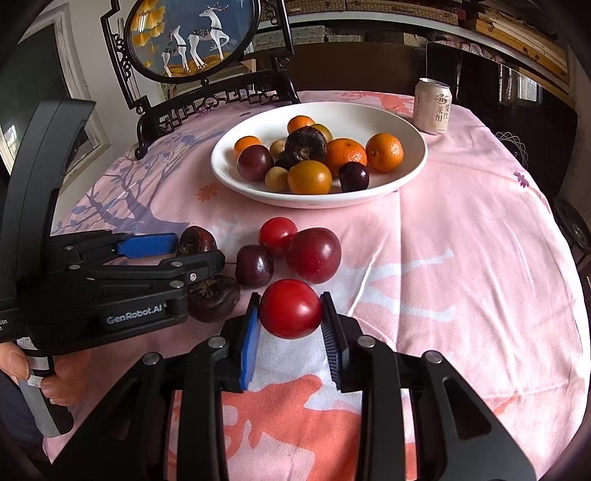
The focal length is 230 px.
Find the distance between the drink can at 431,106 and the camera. 10 in
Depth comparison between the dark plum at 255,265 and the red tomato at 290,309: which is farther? the dark plum
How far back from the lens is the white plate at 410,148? 9 in
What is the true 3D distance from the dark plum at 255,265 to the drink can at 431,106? 14 in
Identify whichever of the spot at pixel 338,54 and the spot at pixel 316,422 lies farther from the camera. the spot at pixel 338,54
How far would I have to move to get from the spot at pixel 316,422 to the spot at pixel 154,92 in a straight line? 67 in
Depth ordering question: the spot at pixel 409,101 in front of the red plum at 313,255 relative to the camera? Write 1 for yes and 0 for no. 0
